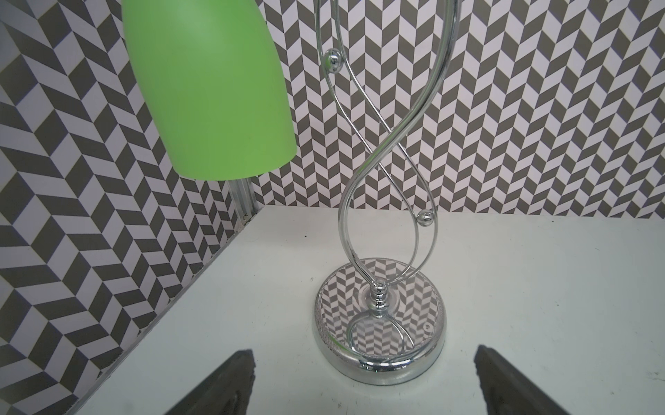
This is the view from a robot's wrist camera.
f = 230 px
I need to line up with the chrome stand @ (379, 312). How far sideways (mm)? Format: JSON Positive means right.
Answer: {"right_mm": 30}
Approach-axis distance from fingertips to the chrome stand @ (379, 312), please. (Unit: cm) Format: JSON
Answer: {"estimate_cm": 12.1}
